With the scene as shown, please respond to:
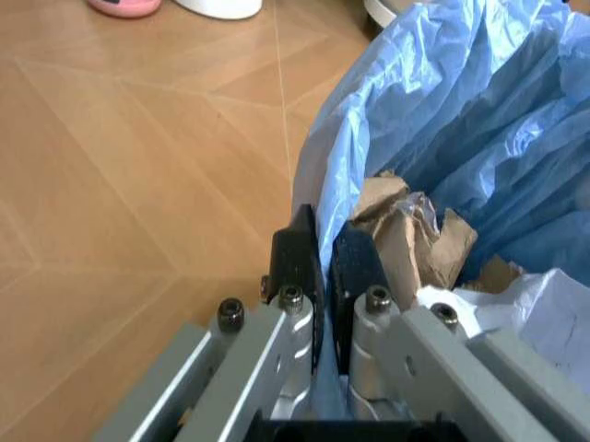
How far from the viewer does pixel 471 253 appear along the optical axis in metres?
0.201

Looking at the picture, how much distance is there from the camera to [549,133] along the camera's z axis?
0.160m

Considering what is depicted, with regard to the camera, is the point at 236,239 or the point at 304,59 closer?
the point at 236,239

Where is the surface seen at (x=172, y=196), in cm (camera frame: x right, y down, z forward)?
(-22.1, -3.6, 54.5)

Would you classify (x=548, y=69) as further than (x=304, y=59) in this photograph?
No

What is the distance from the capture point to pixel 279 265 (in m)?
0.095

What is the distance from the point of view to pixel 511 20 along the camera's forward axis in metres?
0.139

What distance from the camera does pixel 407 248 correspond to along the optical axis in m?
0.158

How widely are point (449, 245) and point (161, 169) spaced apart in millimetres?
526

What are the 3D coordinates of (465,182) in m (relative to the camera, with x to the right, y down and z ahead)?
(0.106, -0.018, 0.182)

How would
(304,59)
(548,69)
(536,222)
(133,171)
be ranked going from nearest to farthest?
(548,69), (536,222), (133,171), (304,59)

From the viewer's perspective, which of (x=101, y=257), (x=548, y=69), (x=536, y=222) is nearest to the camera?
(x=548, y=69)

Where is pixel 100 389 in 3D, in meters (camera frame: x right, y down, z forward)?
(-0.245, 0.159, 0.373)

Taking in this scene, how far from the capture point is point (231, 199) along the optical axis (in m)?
0.576

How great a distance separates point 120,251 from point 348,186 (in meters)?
0.468

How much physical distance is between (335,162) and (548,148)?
139mm

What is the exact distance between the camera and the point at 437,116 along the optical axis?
162 millimetres

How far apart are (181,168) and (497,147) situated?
536 millimetres

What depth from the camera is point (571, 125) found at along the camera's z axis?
0.505ft

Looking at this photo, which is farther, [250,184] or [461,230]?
[250,184]

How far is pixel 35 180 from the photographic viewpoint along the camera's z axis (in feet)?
1.617

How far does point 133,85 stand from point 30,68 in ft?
0.635
